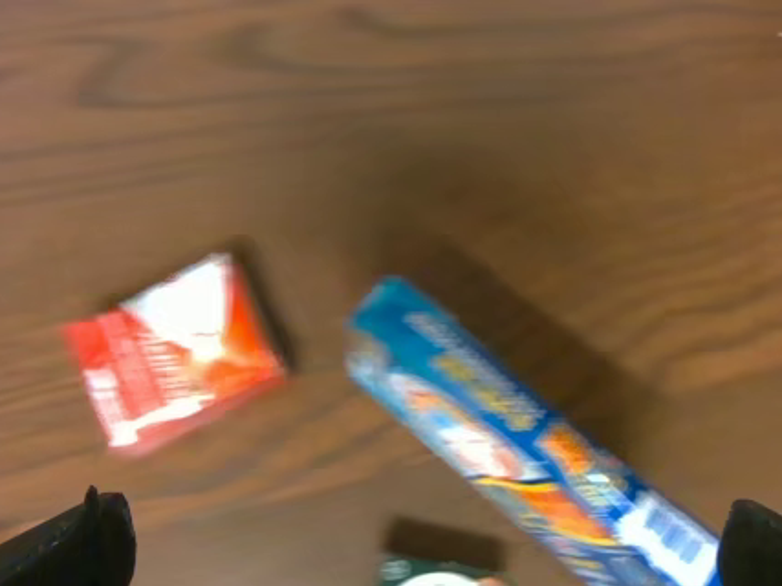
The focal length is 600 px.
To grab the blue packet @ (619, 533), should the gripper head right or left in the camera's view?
right
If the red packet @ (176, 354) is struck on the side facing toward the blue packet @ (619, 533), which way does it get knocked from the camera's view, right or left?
left
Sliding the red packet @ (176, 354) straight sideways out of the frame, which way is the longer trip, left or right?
right
